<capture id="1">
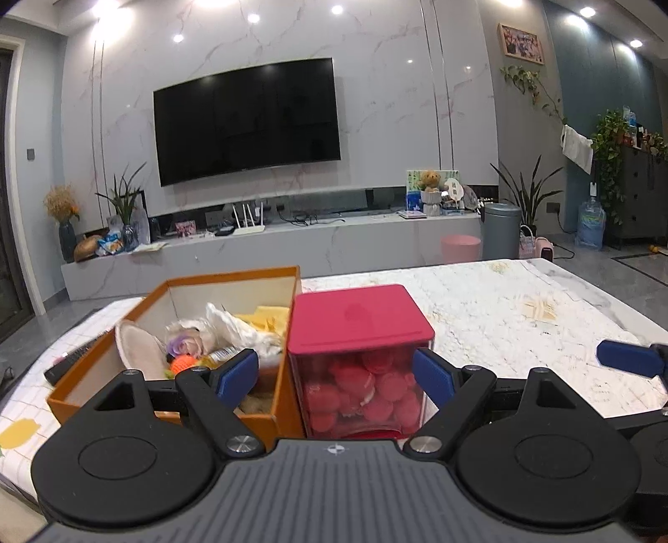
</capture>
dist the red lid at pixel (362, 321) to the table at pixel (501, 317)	0.3 meters.
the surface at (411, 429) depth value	0.3 meters.
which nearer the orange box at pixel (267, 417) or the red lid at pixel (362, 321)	The orange box.
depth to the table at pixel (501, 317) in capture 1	0.5 meters.
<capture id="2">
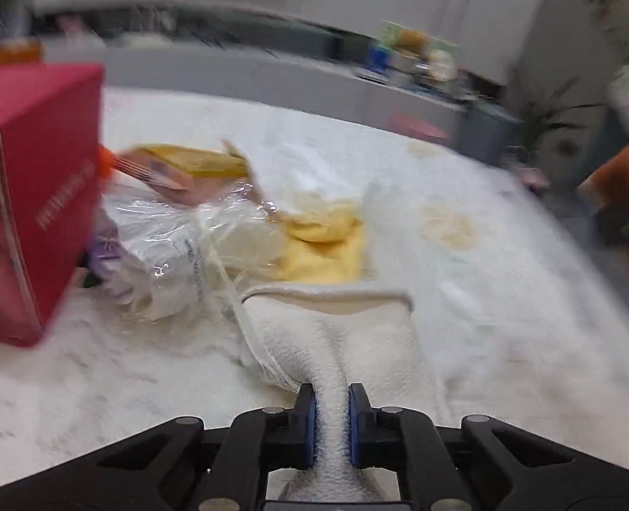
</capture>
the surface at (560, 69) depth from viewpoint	1.7 meters.
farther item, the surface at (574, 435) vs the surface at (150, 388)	The surface at (574, 435).
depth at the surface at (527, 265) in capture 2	0.4 meters.
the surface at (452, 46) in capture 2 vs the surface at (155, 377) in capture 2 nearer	The surface at (155, 377) in capture 2.
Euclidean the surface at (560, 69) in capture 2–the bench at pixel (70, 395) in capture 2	2.4 meters.
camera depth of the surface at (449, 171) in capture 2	0.5 meters.
